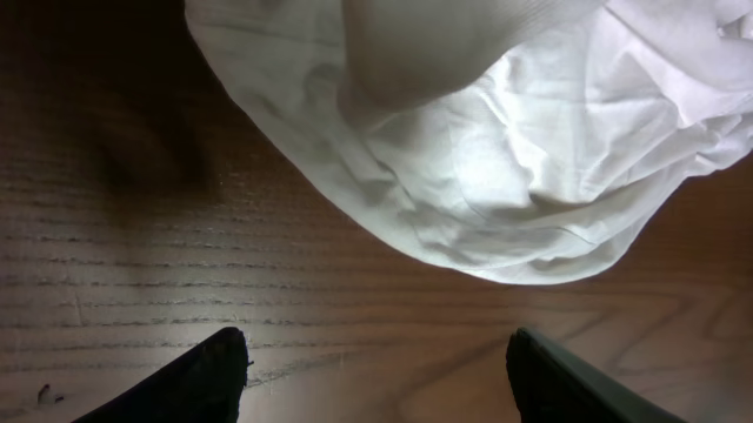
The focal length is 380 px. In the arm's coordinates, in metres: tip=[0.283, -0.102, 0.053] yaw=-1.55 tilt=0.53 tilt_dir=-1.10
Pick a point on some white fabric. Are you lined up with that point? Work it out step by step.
White fabric: pixel (508, 178)
Where the gripper would land: (300, 263)
Error right in the image ≈ 0.097 m
Error up in the image ≈ 0.030 m
Image right, in the arm's axes = (cos(yaw), sin(yaw)) = (cos(-1.55), sin(-1.55)) = (0.021, -1.000)
Image up, in the arm's axes = (-sin(yaw), cos(yaw)) = (1.000, 0.021)
Move = error right · image right + error up · image up = 0.097 · (0.021, -1.000) + 0.030 · (1.000, 0.021) = (0.032, -0.096) m
Goal = tip + move = (0.283, -0.102) + (0.032, -0.096) = (0.315, -0.198) m
Length of the move = √(0.032² + (-0.096)²) = 0.101 m
Lined up (within 0.02 m)? 0.101 ≥ 0.02, so no
